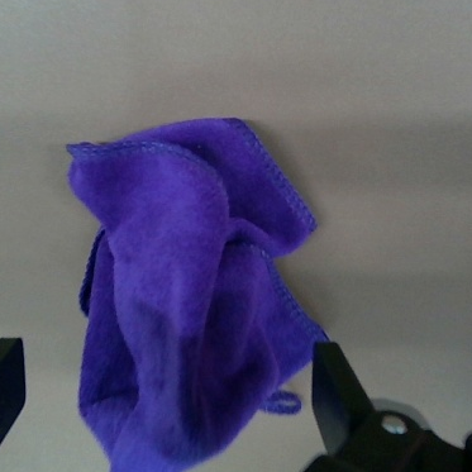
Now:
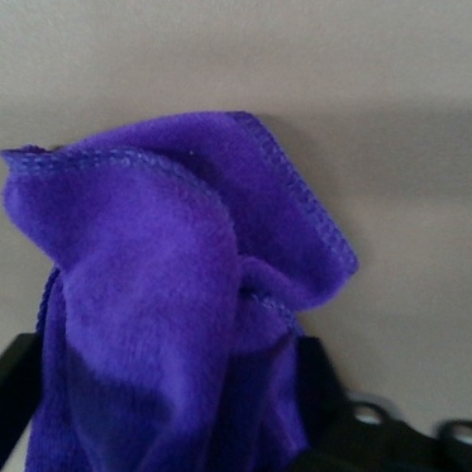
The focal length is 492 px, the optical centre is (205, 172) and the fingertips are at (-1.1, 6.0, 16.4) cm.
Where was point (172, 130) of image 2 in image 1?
[185, 131]
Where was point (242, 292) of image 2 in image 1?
[235, 241]
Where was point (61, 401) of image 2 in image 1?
[107, 322]
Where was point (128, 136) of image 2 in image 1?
[154, 134]
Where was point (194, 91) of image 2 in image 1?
[200, 104]
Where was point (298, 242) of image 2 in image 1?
[273, 208]
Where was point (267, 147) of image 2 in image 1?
[251, 142]
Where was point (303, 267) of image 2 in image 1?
[277, 227]
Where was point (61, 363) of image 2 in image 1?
[107, 296]
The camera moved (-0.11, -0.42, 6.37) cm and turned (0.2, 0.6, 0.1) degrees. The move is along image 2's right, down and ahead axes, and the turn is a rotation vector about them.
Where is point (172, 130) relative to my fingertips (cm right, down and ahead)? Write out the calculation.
Match in image 1: (185, 131)
Lens distortion: small
With the camera's turn undone = (185, 131) rotated by (-0.2, -0.6, -0.1) degrees = (180, 133)
Shift in x = 180 - 172 = 8 px, too small to triangulate
Estimated depth ≈ 14.4 cm
Right of the camera = (x - centre x) * depth / focal length = (172 - 205) * 14.4 / 492 = -1.0 cm
Down from the camera = (y - centre y) * depth / focal length = (130 - 172) * 14.4 / 492 = -1.2 cm
Offset = (right, down, depth) - fingertips = (-1.0, -1.2, 14.4) - (-1.1, 6.0, 16.4) = (0.1, -7.2, -2.0) cm
Would the fingertips close on that exact spot? no
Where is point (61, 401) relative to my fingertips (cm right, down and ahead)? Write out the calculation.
Match in image 1: (107, 322)
Lens distortion: small
With the camera's turn undone = (107, 322) rotated by (-0.2, -0.6, -0.1) degrees = (102, 324)
Shift in y = 324 - 401 = -77 px
Pixels from centre = 324 - 172 = 152 px
Depth = (focal length * move down - pixels from centre * move ahead) / shift = (492 * (-0.42) - 152 * 6.37) / (-77) = (-206.64 - 968.24) / (-77) = -1174.88 / (-77) = 15.3 cm
Right of the camera = (x - centre x) * depth / focal length = (61 - 205) * 15.3 / 492 = -4.5 cm
Down from the camera = (y - centre y) * depth / focal length = (401 - 172) * 15.3 / 492 = 7.1 cm
Offset = (right, down, depth) - fingertips = (-4.5, 7.1, 15.3) - (-1.1, 6.0, 16.4) = (-3.4, 1.1, -1.1) cm
Would the fingertips close on that exact spot? maybe
